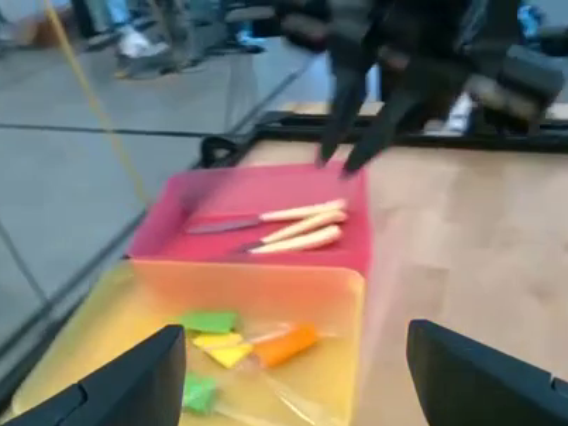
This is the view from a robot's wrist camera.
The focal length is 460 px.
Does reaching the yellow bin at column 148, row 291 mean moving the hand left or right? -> left
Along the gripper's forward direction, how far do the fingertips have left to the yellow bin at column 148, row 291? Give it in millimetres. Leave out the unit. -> 354
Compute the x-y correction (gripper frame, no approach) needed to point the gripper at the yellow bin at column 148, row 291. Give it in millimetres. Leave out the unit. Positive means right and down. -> (-121, 146)
